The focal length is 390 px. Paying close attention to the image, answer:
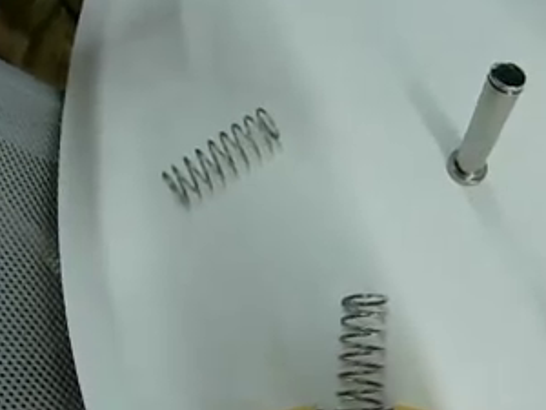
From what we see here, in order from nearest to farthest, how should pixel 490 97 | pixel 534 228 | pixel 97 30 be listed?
pixel 490 97, pixel 534 228, pixel 97 30

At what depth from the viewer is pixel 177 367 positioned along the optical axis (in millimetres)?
135

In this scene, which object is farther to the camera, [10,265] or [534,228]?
[10,265]

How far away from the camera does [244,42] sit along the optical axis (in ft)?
0.671

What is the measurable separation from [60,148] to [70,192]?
36 millimetres

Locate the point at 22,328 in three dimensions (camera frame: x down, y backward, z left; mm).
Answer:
(59, -163, 135)

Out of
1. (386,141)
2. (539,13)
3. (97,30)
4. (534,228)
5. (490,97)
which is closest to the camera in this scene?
(490,97)

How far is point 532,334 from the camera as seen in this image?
0.111 m

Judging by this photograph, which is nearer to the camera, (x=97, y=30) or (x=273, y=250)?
(x=273, y=250)

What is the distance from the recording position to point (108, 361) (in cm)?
14.3

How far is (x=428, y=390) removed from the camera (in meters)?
0.112

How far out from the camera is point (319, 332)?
13.0 cm

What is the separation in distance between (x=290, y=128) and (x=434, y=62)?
81 mm

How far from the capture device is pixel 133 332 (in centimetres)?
14.5

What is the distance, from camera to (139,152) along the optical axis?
185mm

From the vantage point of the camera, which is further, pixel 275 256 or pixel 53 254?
pixel 53 254

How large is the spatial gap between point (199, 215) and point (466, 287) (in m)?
0.110

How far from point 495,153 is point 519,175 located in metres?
0.014

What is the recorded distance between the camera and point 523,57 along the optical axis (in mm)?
166

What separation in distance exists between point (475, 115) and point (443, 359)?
0.086 metres

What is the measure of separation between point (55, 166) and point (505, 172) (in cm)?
24.7

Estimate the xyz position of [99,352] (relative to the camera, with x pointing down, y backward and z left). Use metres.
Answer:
(0.060, -0.145, 0.077)

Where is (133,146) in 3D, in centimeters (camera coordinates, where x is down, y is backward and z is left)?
(-3.0, -18.8, 7.2)
